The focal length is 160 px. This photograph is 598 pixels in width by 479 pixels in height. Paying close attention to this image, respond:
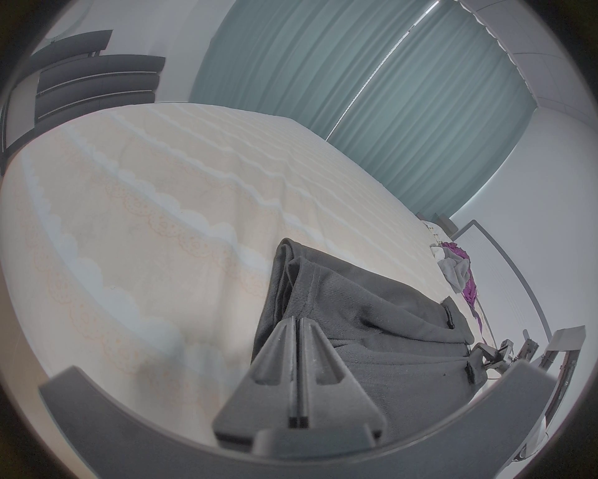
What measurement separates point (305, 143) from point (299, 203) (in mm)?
463

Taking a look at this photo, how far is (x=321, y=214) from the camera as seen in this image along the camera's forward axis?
0.232 metres

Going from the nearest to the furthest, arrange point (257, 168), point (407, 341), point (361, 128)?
point (407, 341), point (257, 168), point (361, 128)

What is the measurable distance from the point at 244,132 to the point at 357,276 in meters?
0.370

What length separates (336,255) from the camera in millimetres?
189

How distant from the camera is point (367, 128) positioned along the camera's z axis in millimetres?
1234

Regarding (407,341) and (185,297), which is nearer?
(185,297)

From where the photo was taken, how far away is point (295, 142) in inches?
18.90

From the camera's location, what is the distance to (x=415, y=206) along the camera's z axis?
1.527 meters

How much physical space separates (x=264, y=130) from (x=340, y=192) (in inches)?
11.54

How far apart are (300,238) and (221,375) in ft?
0.447

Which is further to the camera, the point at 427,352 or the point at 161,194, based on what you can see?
the point at 427,352

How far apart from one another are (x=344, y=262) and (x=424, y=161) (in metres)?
1.845

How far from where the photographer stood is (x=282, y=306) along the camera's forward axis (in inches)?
4.03

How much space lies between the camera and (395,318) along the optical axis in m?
0.135

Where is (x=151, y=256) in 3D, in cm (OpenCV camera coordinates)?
(-9.1, 1.0, 7.8)

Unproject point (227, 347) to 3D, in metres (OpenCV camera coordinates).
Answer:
(-0.039, 0.059, 0.074)

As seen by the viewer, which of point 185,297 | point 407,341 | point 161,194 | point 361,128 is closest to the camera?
point 185,297

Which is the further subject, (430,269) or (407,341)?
(430,269)

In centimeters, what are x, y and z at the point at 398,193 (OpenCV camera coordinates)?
(105.5, -48.3, 149.6)

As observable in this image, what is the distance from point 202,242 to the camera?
0.346 ft

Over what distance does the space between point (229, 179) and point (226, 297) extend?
136mm

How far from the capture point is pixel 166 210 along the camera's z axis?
10.3 centimetres
